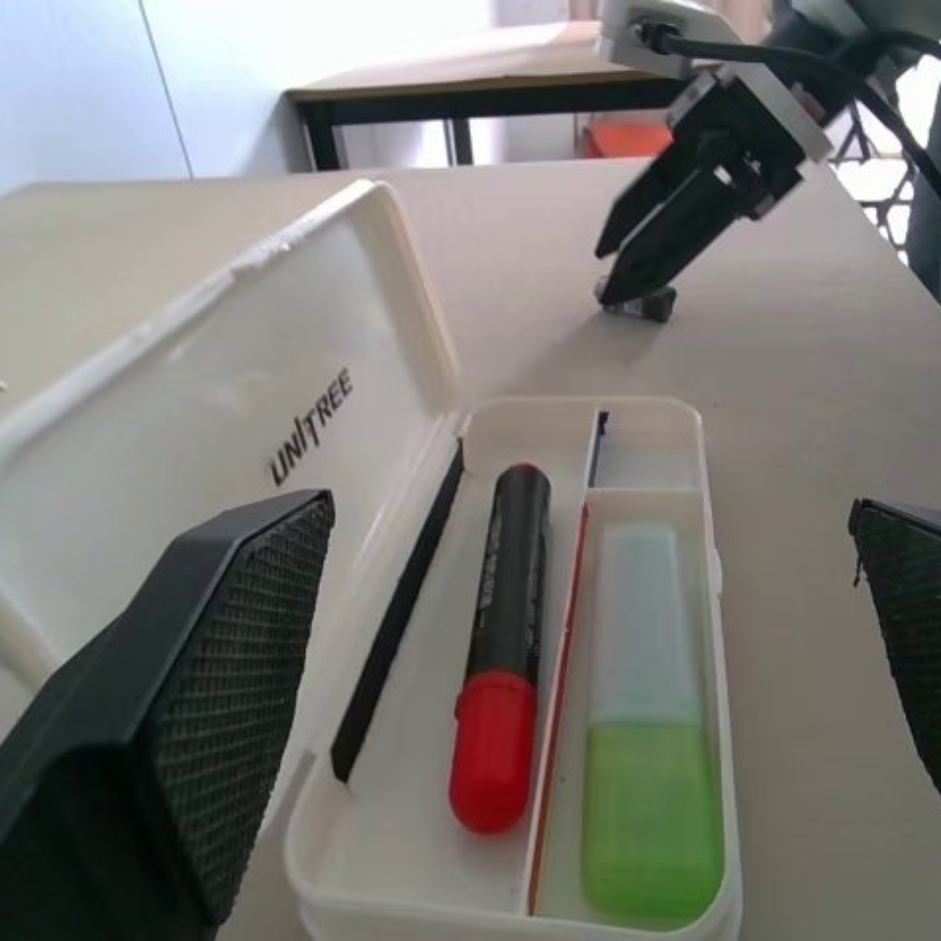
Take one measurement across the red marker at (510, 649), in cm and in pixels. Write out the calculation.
Real size ≈ 1.6 cm
Edge pixels: (471, 646), (537, 652)
Size in the image = √((537 − 471)² + (652 − 646)²) = 66 px
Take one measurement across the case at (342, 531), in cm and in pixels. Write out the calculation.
Real size ≈ 14.2 cm
Edge pixels: (124, 340), (740, 880)
Size in the image = √((740 − 124)² + (880 − 340)²) = 819 px
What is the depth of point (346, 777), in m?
0.169
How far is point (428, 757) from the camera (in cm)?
17.3
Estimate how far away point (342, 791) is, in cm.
16.5
